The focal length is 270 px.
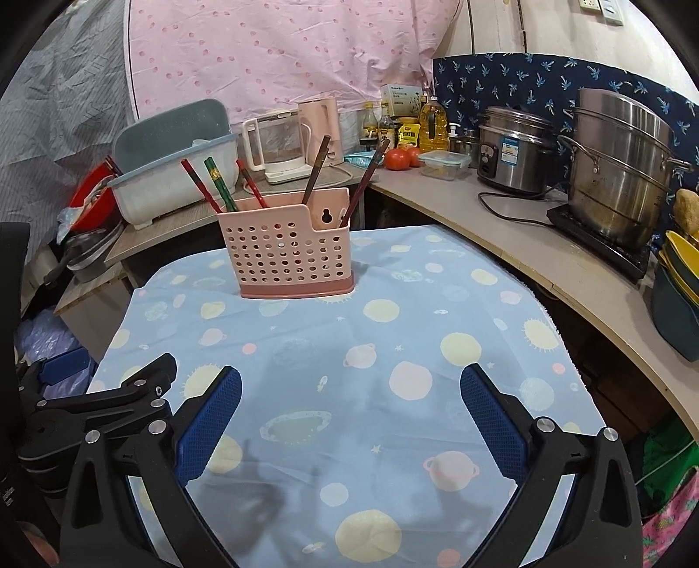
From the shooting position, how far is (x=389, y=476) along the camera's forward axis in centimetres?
20.0

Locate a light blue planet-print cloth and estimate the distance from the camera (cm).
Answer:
[350,350], 32.1 cm

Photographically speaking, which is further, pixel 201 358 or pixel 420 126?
pixel 420 126

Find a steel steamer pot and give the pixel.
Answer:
(621,166)

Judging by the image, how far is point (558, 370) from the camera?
261 mm

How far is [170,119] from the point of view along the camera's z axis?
1.861 feet

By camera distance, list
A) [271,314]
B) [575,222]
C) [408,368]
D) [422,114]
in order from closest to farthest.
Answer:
[408,368] → [271,314] → [575,222] → [422,114]

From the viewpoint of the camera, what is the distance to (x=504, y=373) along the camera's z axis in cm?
27.2

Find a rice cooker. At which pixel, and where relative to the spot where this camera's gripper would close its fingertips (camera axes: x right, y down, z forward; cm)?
(513, 149), offset (44.8, -43.8, 44.4)

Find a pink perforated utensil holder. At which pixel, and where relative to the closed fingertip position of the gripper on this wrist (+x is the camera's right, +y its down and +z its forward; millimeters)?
(286, 254), offset (-91, -92, 236)

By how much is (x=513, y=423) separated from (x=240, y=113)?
106.0cm

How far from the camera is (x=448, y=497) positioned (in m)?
0.176

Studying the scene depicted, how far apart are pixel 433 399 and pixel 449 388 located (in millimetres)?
23

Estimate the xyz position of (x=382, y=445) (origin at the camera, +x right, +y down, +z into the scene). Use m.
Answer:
(0.029, 0.141, 0.226)

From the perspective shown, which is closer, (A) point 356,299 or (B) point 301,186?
(A) point 356,299

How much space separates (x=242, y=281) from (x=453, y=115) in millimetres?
1212

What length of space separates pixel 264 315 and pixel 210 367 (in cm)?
11.1

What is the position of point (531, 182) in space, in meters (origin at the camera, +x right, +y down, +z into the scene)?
(0.525, -0.325, 0.616)

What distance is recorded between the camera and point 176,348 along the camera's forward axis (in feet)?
1.079

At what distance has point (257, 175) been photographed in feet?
2.517

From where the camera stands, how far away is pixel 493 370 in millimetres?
278
